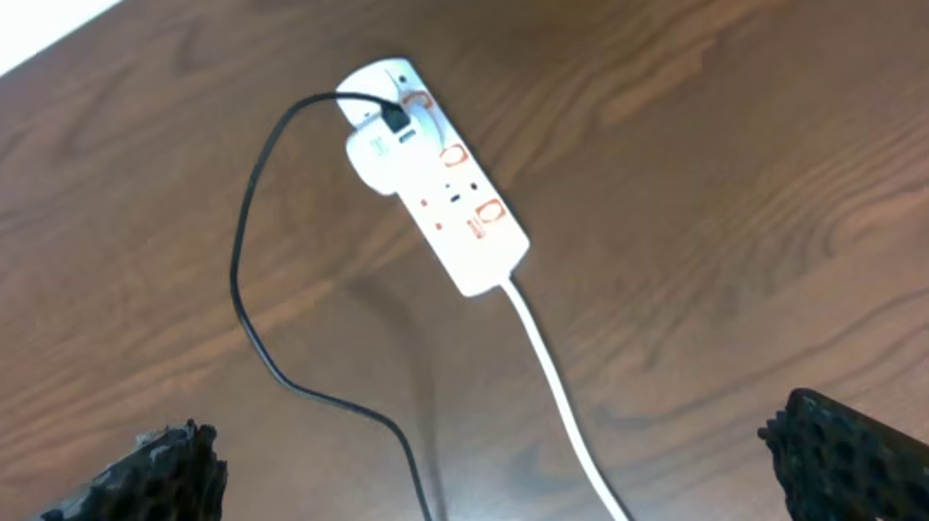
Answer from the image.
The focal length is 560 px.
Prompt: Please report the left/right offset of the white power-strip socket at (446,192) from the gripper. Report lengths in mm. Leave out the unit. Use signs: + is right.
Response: -24

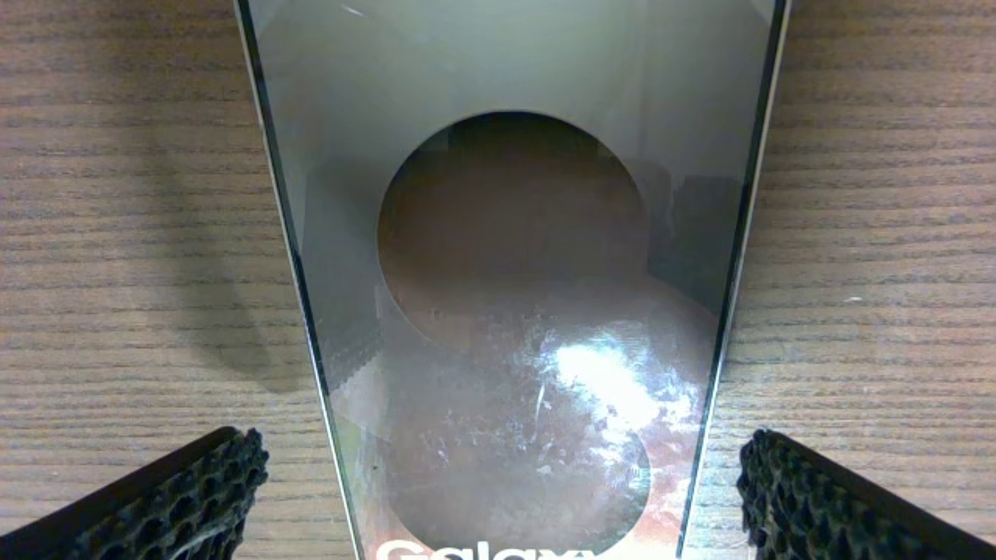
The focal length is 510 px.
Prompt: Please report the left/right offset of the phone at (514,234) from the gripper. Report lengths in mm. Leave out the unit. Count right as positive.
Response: 3

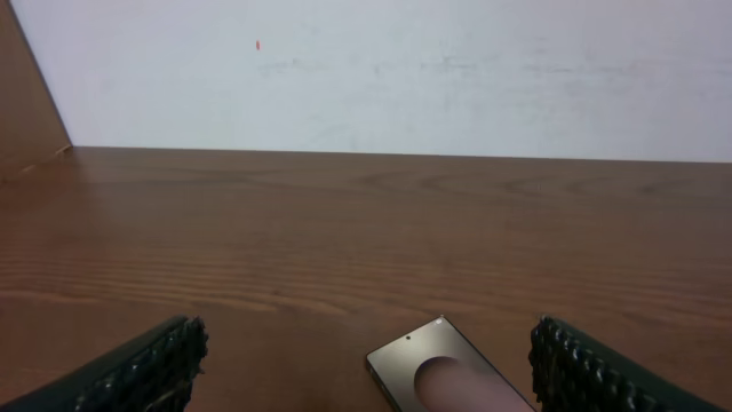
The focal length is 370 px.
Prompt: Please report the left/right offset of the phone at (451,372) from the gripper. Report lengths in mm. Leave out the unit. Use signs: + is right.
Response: 59

